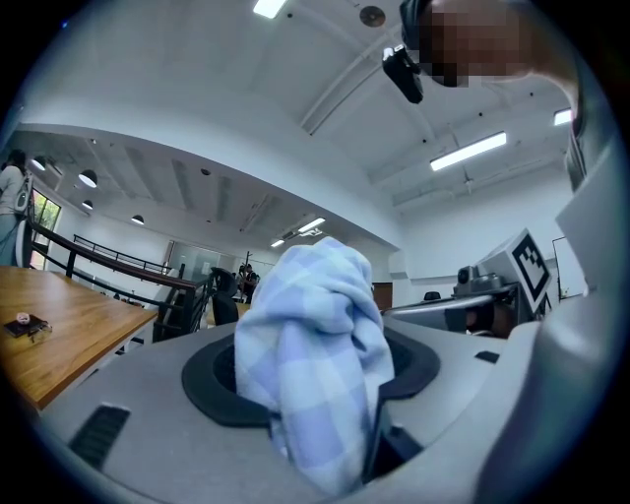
In terms of distance to the camera, between pixel (x=397, y=135) and pixel (x=208, y=260) the larger belongs to pixel (x=208, y=260).
Measured from the camera, pixel (x=292, y=186) is 1.65 m away.
Pixel (x=350, y=130) appears at a camera distance of 1.94 m.
